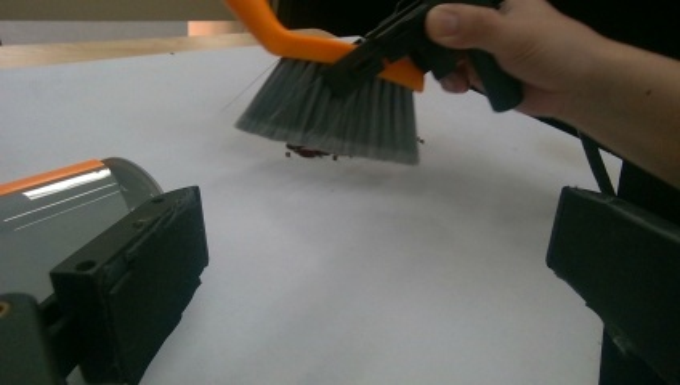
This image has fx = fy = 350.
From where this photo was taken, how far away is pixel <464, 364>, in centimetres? Roughly 19 centimetres
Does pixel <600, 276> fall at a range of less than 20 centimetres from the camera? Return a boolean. True
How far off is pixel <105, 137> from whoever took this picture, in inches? Roughly 11 inches
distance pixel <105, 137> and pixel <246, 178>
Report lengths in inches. Roughly 4 inches
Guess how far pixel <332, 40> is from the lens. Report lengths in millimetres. Roughly 241 millimetres
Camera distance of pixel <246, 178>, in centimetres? Roughly 27 centimetres
